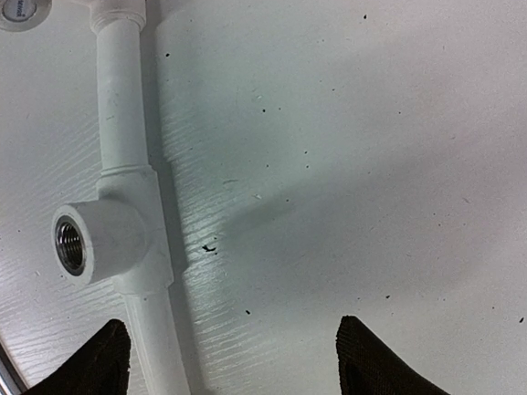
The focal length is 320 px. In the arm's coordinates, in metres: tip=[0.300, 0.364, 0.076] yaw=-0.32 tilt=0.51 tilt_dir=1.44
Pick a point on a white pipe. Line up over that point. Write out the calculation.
White pipe: pixel (121, 117)
Where the gripper would land: (252, 272)
Error right in the picture ≈ -0.064 m
Error up in the picture ≈ 0.083 m
Picture right, in the arm's axes = (cos(yaw), sin(yaw)) = (cos(-0.32), sin(-0.32)) = (0.949, -0.315)
Picture up, in the arm's axes = (-sin(yaw), cos(yaw)) = (0.315, 0.949)
Move = error right × picture right + error up × picture up = -0.064 × (0.949, -0.315) + 0.083 × (0.315, 0.949) = (-0.035, 0.099) m
Goal = tip + move = (0.300, 0.364) + (-0.035, 0.099) = (0.265, 0.463) m
Distance to move = √((-0.035)² + 0.099²) = 0.105 m
Lined up before moving (within 0.02 m)? 0.105 ≥ 0.02, so no
